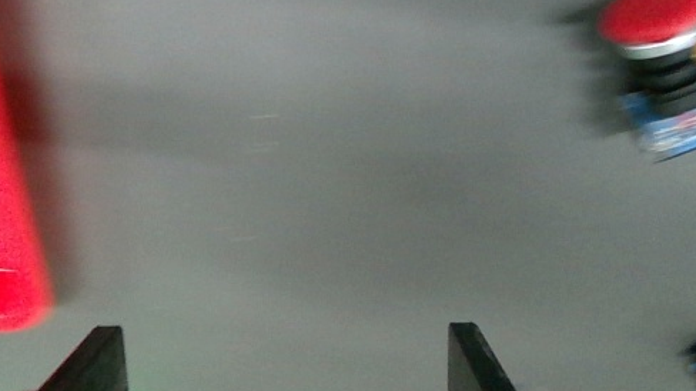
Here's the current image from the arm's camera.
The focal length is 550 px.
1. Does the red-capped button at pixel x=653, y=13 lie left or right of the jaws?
right
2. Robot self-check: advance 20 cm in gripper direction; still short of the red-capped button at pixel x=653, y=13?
Nope
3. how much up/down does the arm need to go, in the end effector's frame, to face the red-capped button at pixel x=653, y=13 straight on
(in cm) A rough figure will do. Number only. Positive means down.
-11
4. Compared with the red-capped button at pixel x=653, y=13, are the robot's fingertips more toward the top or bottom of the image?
Bottom
